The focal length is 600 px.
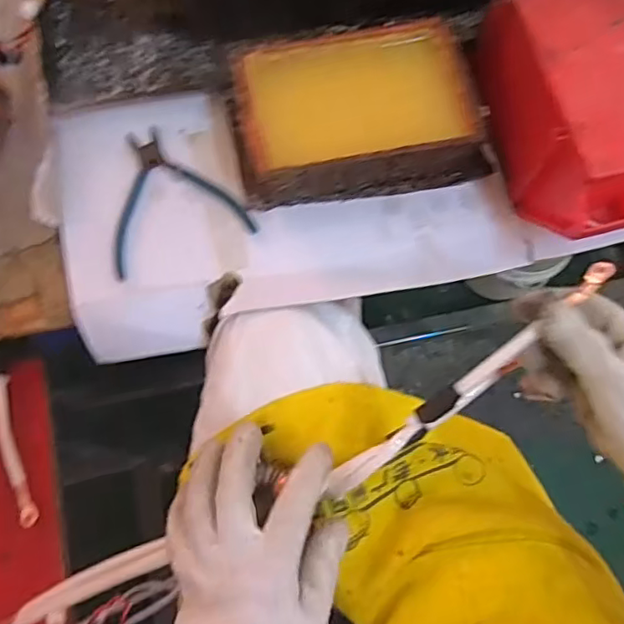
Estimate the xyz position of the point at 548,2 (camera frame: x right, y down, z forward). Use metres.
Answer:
(0.194, -0.254, 0.476)

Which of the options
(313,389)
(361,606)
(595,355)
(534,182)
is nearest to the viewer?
(595,355)

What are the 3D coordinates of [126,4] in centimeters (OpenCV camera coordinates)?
(-18.9, -31.3, 60.3)

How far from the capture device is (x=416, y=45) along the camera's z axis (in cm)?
53.1

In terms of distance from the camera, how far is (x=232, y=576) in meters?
0.363

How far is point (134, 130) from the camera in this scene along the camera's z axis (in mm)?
564

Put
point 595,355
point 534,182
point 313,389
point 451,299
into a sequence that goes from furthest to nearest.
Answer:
point 451,299 → point 534,182 → point 313,389 → point 595,355

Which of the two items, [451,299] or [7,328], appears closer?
[7,328]

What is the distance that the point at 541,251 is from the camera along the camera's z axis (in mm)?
531

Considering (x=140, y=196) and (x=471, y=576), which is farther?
(x=140, y=196)

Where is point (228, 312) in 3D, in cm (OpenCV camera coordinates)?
(-6.8, 0.0, 49.0)

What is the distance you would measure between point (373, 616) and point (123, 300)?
318 mm

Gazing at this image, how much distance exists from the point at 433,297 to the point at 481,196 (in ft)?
2.668

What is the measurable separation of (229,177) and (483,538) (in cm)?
37.0

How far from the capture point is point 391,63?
535mm

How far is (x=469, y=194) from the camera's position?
0.554 metres

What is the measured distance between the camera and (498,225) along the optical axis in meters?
0.546

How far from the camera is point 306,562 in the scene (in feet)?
1.238

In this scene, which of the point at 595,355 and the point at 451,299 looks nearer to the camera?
the point at 595,355

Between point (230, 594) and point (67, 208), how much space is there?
35.5 cm

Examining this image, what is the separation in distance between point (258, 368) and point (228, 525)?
12.2 cm

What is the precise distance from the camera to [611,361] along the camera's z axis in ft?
1.199

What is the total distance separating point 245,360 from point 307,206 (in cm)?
16.5
